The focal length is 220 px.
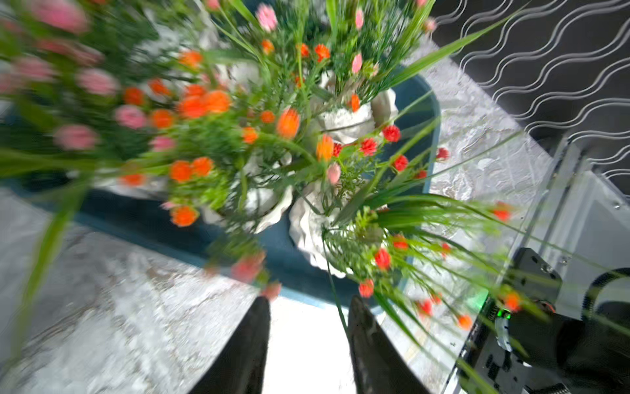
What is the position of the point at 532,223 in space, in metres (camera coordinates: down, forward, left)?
(0.050, 0.326, -0.330)

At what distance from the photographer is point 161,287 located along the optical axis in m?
0.222

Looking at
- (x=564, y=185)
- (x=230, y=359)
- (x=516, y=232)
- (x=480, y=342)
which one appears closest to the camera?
(x=230, y=359)

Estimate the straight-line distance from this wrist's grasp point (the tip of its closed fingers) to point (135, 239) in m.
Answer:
0.147

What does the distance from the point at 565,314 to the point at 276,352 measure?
1.280 ft

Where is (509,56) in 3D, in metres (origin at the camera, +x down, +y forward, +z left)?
(-0.190, 0.340, -0.308)

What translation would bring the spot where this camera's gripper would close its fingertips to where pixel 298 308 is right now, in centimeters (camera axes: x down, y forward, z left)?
(7.5, 15.0, 1.4)

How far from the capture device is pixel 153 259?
224mm

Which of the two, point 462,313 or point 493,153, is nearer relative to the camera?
point 462,313

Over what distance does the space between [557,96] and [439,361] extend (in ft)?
1.314

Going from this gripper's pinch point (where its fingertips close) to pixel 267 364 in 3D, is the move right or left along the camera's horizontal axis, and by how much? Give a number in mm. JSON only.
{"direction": "left", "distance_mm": 46}

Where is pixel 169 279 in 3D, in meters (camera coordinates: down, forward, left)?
(0.088, 0.225, 0.145)

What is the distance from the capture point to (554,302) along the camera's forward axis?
30.1cm

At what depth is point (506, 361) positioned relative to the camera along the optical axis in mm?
271

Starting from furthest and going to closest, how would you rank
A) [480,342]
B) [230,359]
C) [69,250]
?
[480,342]
[69,250]
[230,359]

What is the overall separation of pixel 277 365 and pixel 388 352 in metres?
0.216

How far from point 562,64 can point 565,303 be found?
0.312 meters

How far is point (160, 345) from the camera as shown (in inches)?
8.44

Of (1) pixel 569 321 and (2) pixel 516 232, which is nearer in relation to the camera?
(1) pixel 569 321

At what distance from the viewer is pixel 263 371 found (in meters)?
0.084

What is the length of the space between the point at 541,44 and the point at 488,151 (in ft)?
0.489

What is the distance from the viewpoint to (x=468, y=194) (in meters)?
0.314

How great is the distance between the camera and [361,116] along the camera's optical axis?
0.224 m

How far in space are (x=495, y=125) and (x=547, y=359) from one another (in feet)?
0.947

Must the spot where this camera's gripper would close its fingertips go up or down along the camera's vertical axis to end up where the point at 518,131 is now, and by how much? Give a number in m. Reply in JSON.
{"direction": "up", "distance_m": 0.135}

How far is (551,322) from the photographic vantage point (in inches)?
9.37

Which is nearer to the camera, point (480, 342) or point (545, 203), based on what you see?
point (480, 342)
